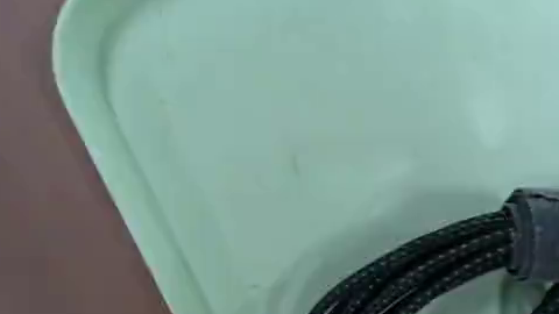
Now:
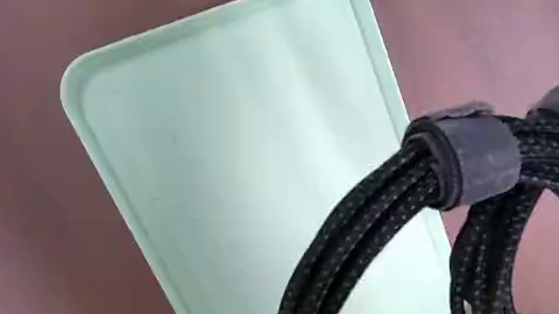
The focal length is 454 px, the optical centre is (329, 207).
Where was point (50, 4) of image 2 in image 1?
out of view
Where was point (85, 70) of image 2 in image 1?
[112, 2]
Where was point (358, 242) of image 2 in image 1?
moved
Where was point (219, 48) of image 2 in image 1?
out of view
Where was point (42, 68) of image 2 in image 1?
out of view
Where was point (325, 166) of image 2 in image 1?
out of view
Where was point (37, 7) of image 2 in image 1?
out of view
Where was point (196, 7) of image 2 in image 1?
out of view
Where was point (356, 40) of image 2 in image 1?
out of view
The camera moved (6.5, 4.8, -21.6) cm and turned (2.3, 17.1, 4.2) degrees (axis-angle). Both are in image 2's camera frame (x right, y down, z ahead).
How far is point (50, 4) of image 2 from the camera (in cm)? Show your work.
Same point in image 1: out of view, so can't triangulate
Depth by eye ≈ 33.0 cm
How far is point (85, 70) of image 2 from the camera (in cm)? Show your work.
Same point in image 1: (112, 2)
Lens distortion: small
Corrected for the turn = (112, 2) rotated by (-2.3, -17.1, -4.2) degrees = (-101, 5)
Shift in x = -101 - 85 = -186 px
Pixels from centre = -101 - 329 = -430 px
Depth = (focal length · move right - pixels from centre · move ahead) / shift = (454 · 6.5 - (-430) · (-21.6)) / (-186) = (2951 - 9288) / (-186) = -6337 / (-186) = 34.1 cm
